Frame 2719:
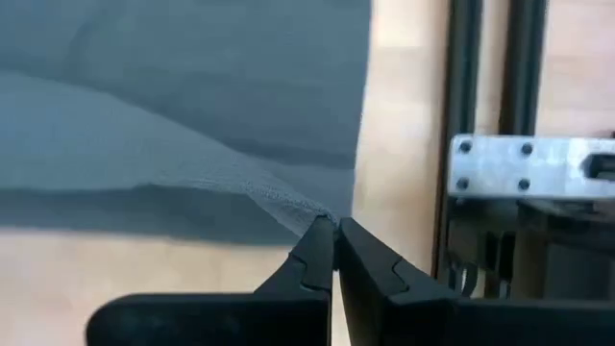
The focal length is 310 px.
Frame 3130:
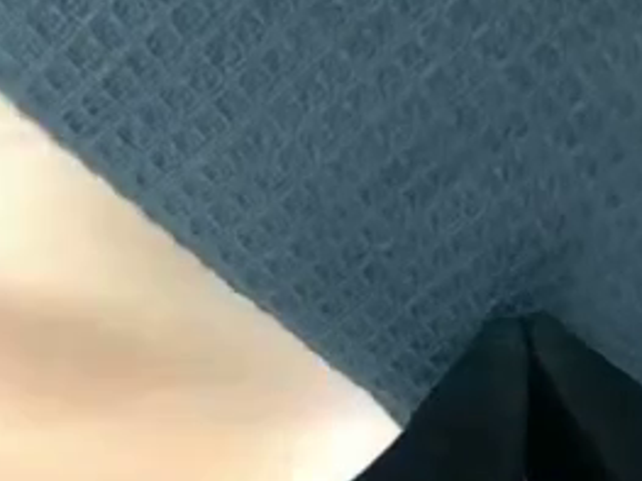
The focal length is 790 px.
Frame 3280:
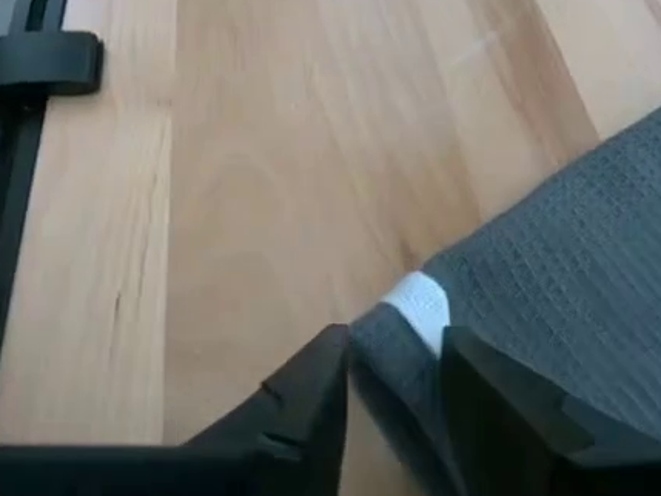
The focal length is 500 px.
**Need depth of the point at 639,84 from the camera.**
6.8 inches

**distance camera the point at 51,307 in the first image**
10.5 inches

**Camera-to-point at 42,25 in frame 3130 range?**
3.9 inches

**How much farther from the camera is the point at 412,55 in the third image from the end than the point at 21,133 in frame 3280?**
3.7 inches

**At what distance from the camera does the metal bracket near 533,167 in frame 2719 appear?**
10.2 inches

